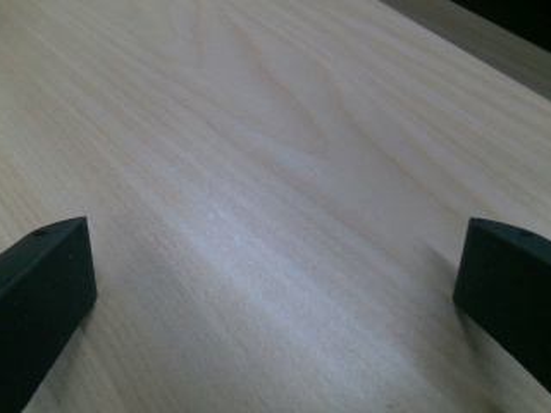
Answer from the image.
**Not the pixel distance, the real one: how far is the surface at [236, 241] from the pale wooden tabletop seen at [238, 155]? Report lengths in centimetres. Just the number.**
3.6

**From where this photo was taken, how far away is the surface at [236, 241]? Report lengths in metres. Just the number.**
0.130

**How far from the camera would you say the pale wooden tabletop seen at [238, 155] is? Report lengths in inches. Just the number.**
5.7

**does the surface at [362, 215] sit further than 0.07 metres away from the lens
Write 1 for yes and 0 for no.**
1

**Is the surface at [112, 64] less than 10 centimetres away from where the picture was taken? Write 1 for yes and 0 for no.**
0

